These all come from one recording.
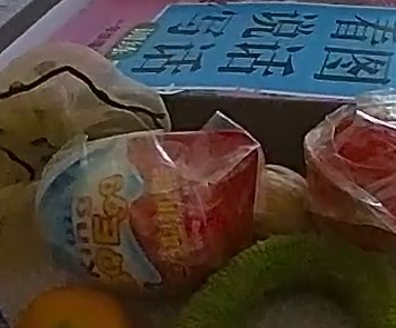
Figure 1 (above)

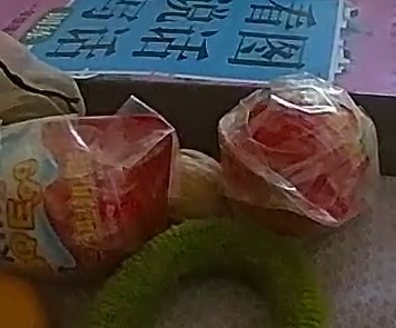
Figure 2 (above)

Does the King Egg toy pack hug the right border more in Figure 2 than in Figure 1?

no

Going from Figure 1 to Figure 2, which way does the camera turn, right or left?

right

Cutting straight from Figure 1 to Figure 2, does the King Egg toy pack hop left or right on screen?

left

